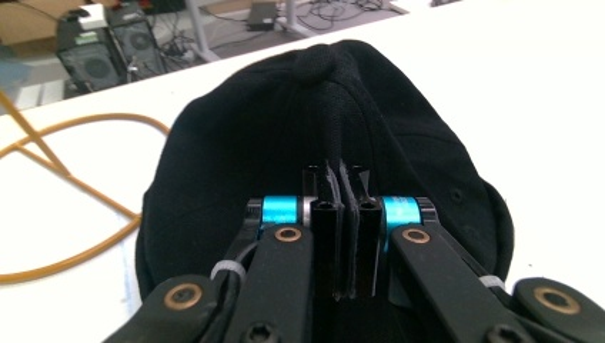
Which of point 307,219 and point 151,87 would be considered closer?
point 307,219

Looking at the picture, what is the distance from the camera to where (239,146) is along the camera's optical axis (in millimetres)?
123

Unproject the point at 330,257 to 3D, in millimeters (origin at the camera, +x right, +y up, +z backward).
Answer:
(7, -23, -84)

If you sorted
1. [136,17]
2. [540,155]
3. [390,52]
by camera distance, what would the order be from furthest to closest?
[136,17], [390,52], [540,155]

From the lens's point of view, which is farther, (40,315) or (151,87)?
(151,87)

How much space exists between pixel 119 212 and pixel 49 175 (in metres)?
0.08

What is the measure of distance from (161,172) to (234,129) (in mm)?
40

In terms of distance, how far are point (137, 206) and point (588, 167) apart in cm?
31.6

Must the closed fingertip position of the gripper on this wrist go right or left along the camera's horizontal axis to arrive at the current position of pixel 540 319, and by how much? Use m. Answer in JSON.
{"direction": "right", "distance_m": 0.029}

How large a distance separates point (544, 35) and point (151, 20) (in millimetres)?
2369

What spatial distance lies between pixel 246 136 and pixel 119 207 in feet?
0.45

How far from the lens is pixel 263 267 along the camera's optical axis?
0.201 feet

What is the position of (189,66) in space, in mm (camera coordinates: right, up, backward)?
(-609, 562, -1655)

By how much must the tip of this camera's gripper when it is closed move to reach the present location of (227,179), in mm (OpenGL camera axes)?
(-40, 4, -14)

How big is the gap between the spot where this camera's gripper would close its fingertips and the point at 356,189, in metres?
0.02

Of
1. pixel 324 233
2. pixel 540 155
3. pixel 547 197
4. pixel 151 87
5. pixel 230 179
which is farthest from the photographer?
pixel 151 87

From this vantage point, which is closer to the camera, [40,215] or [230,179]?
[230,179]

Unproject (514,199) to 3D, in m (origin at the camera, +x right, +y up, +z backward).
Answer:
(0.139, -0.018, -0.202)

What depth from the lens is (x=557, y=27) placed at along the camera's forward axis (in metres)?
0.39

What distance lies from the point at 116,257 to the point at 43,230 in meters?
0.06

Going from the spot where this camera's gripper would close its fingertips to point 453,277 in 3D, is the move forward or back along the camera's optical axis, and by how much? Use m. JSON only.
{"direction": "back", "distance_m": 0.055}

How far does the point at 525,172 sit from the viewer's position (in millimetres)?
218

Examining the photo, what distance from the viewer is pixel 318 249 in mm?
84

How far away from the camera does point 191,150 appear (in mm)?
130

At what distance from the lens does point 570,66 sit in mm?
320

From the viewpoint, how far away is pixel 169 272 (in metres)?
0.12

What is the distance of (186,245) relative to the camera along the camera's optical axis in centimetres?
12.4
